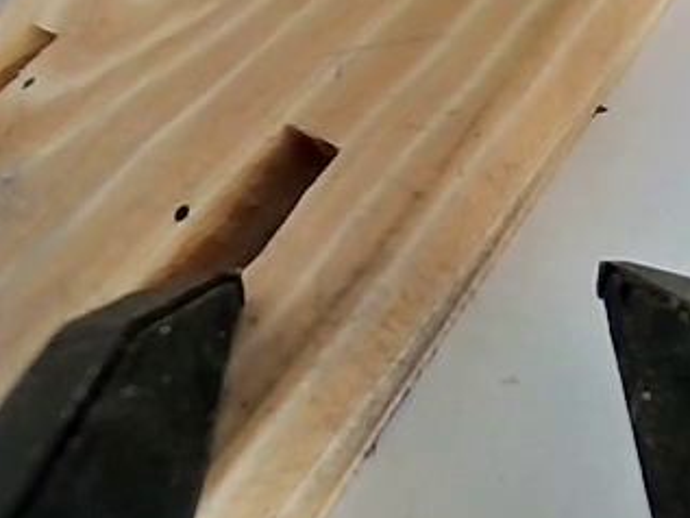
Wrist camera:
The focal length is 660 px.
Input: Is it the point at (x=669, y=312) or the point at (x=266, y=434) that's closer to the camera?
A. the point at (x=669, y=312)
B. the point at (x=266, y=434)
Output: A
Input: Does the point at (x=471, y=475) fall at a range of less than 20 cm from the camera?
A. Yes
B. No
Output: A
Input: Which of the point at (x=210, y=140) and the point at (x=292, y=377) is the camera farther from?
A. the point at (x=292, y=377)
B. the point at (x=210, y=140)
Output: B
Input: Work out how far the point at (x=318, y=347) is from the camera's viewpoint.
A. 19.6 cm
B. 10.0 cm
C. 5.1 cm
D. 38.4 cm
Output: B
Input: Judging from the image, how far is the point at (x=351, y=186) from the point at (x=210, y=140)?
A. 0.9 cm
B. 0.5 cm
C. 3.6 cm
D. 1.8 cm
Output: C
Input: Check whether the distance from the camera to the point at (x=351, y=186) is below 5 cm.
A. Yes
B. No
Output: B
